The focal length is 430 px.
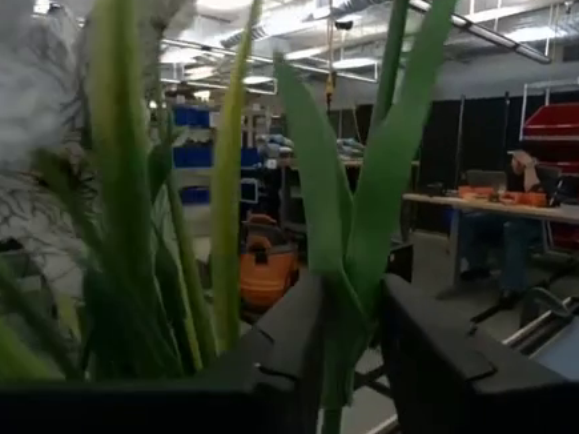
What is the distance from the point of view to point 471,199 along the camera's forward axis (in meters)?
3.132

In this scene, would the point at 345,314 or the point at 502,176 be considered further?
the point at 502,176

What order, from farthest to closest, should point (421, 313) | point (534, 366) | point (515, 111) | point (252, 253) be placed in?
point (515, 111)
point (252, 253)
point (421, 313)
point (534, 366)

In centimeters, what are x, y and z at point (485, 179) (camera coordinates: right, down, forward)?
(157.6, -30.6, 336.7)

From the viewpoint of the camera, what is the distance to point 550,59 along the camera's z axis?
4601mm

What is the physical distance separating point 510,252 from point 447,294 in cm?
60.3

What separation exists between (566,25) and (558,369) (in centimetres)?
536.3

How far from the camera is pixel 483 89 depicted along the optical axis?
4899 millimetres

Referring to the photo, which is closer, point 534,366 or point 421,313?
point 534,366

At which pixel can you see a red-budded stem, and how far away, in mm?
(349,262), 100 mm

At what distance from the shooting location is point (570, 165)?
150.42 inches

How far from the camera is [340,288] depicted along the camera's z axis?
98 mm

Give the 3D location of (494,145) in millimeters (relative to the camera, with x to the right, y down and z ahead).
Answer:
(2171, -754, 4418)

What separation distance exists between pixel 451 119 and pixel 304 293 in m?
5.076

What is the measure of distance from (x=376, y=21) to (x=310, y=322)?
537.6cm

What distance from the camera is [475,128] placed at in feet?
14.974

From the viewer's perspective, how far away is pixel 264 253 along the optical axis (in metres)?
3.001

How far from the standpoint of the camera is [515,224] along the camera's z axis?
3271 mm
